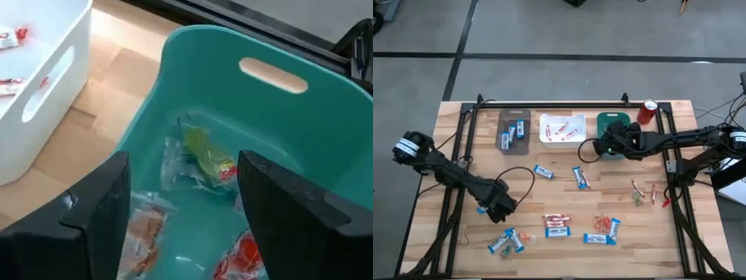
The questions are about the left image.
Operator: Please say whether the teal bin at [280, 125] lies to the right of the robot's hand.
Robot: Yes
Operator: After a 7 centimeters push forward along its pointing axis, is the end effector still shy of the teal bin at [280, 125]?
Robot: Yes
